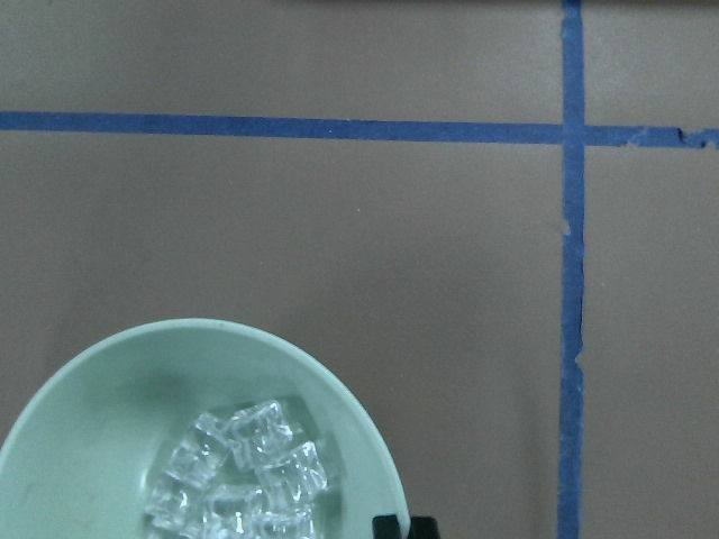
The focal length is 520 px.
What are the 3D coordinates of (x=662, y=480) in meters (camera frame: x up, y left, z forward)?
(-0.090, -0.128, 0.219)

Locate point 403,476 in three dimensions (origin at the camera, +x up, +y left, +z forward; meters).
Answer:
(-0.091, -0.019, 0.227)

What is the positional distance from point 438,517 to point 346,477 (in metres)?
0.046

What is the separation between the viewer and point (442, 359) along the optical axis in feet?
0.763

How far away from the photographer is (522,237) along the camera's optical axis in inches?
9.35

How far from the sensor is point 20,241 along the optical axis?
0.254 meters

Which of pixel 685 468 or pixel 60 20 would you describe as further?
pixel 60 20

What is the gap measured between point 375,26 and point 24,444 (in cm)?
23.4

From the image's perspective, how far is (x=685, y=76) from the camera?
0.795 feet

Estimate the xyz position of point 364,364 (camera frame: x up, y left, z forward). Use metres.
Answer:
(-0.044, -0.002, 0.235)

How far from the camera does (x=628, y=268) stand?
0.761 ft

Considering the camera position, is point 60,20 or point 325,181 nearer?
point 325,181

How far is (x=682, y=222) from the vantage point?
23.3 centimetres

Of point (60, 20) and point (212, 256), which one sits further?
point (60, 20)

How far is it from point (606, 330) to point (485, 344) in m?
0.053

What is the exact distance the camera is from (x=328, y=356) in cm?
23.7

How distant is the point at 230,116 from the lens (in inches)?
10.07

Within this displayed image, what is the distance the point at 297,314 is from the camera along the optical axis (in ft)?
0.788

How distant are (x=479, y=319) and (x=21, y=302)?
0.218 metres

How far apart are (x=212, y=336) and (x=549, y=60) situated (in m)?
0.200

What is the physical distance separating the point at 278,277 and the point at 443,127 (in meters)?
0.106
